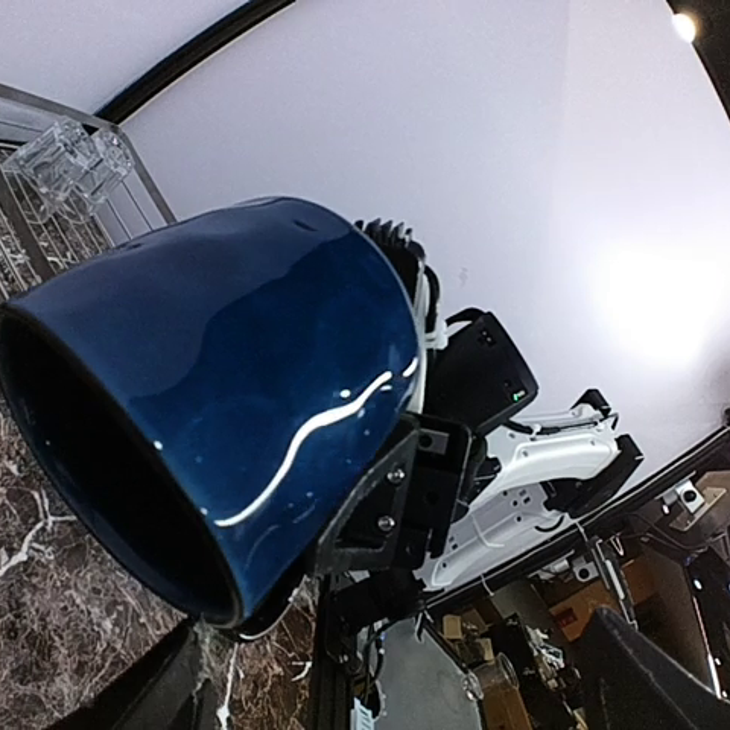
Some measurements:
- In this picture, the dark navy mug is left of the gripper or right? Answer in a sentence.
- Relative to the gripper, the dark navy mug is on the left.
- Report the depth value at the dark navy mug. Measure in cm. Answer in a sentence.
- The dark navy mug has a depth from the camera of 8.6 centimeters.
